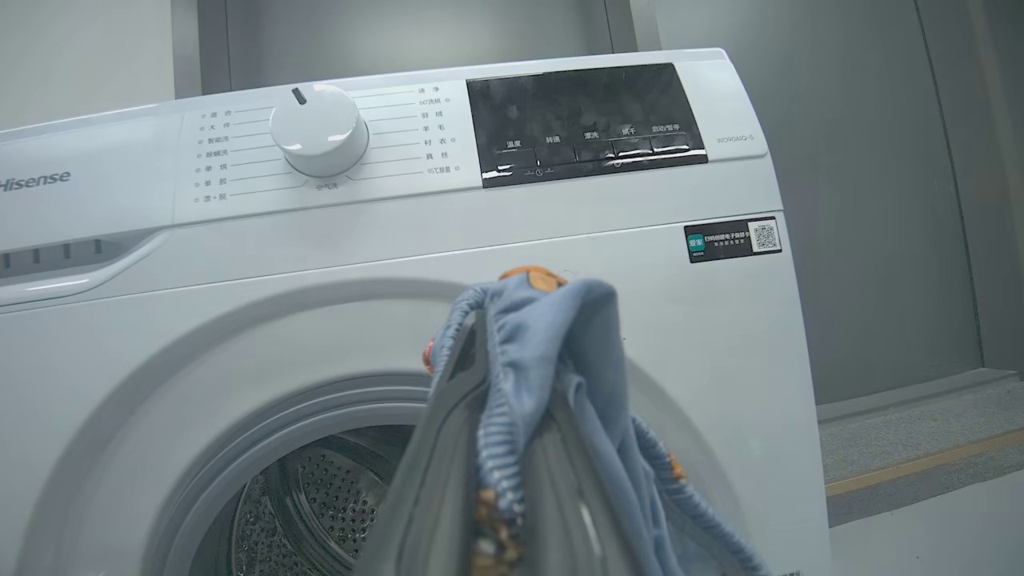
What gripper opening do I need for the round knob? approx. 52 mm
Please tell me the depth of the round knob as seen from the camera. approx. 238 mm
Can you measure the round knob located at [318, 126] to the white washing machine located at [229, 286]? approx. 108 mm
